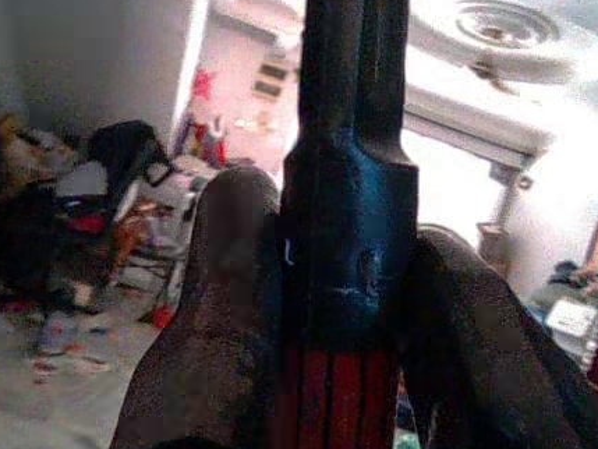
lens-to-point at (x=363, y=85) distance: 8.1 cm
the point at (x=397, y=172) depth value: 8.1 cm
depth to the point at (x=404, y=264): 8.6 cm
depth reading for the point at (x=311, y=119): 8.1 cm
